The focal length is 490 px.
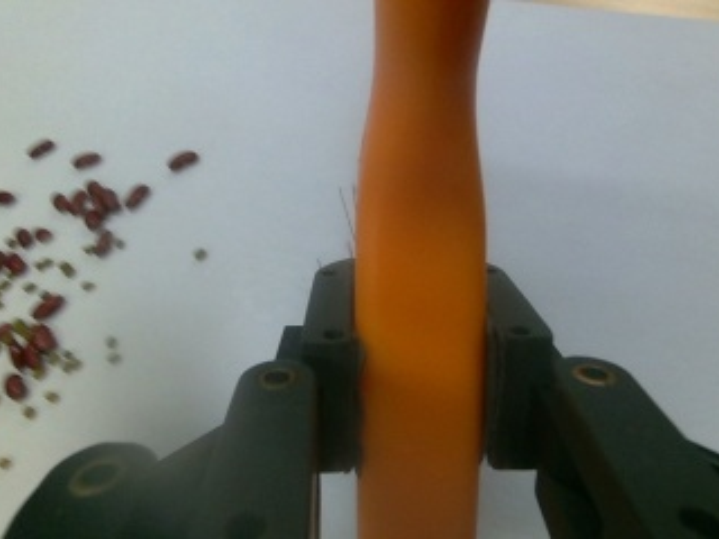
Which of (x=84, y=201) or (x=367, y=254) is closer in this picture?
(x=367, y=254)

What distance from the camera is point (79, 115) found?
1.038ft

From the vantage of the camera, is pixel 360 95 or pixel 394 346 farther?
pixel 360 95

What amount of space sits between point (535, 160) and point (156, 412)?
0.216 m

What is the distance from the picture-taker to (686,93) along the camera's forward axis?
0.256m

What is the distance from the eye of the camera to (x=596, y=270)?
0.215 metres

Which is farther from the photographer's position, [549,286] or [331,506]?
[549,286]

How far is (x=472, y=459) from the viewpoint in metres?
0.081

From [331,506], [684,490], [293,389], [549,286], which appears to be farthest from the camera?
[549,286]

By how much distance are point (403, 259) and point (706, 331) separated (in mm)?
177

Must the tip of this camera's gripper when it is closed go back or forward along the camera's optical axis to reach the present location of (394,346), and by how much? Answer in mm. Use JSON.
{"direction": "back", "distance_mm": 32}

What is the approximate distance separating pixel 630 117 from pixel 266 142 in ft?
0.646

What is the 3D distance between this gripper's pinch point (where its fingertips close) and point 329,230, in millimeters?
137

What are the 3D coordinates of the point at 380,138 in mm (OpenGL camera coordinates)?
(4, 23, -86)

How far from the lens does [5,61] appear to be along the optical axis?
14.16 inches

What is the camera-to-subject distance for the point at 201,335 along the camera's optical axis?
0.224m

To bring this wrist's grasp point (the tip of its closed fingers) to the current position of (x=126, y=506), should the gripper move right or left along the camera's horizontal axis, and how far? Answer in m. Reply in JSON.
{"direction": "left", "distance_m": 0.034}

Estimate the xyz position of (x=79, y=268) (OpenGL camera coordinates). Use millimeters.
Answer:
(-145, 1, -253)

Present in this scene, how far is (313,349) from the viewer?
7.5cm

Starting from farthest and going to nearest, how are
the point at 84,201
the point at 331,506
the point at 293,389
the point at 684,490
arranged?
1. the point at 84,201
2. the point at 331,506
3. the point at 293,389
4. the point at 684,490

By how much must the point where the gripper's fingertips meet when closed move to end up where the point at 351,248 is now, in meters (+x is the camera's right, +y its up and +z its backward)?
(-0.013, 0.017, -0.125)

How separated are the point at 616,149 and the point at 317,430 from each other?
0.241 meters

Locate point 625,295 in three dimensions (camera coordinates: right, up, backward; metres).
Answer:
(0.114, -0.011, -0.208)

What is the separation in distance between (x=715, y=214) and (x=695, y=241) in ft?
0.061

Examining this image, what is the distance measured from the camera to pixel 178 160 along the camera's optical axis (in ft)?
0.918

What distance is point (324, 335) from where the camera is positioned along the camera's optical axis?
78 millimetres

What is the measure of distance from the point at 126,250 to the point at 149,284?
0.027 m
